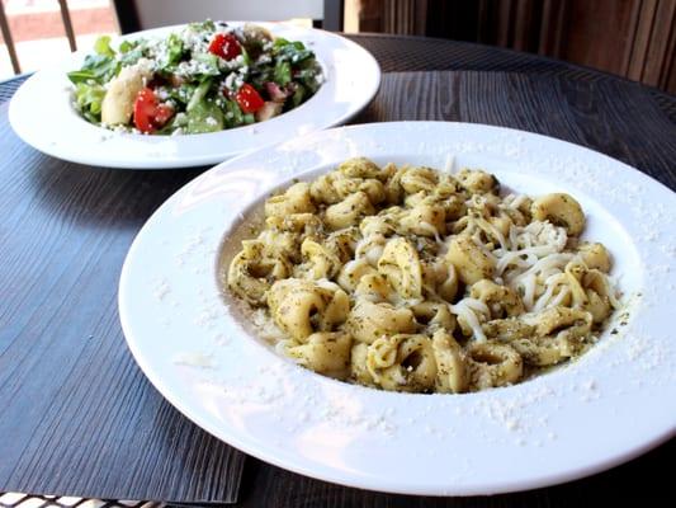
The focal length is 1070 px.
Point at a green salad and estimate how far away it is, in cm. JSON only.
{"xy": [195, 79], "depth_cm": 76.3}
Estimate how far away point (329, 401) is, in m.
0.497
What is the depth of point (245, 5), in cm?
104.4
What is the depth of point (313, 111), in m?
0.731
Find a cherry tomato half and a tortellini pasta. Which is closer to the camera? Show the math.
Cherry tomato half: at (150, 112), depth ≈ 73.7 cm
Tortellini pasta: at (422, 280), depth ≈ 55.7 cm
Depths: 55.7 < 73.7
Closer: tortellini pasta
